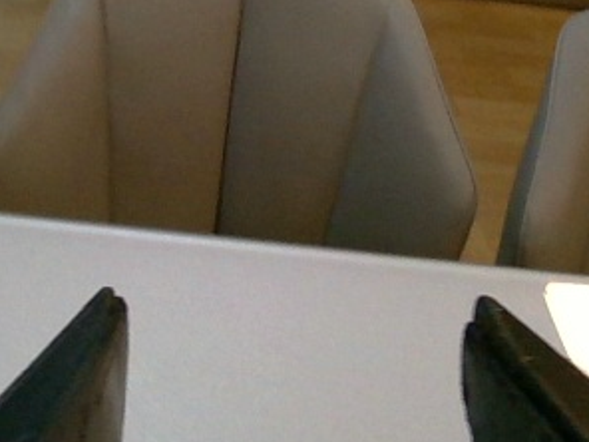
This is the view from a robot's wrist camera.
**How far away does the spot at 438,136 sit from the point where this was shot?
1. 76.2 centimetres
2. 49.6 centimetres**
1

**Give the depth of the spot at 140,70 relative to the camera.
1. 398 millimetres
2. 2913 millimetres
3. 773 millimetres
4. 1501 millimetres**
3

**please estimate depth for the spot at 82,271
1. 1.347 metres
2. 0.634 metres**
2

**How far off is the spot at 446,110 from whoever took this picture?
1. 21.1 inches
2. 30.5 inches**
2

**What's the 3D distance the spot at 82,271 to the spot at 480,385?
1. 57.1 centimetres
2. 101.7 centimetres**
1

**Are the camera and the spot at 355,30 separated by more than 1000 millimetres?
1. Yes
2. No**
2

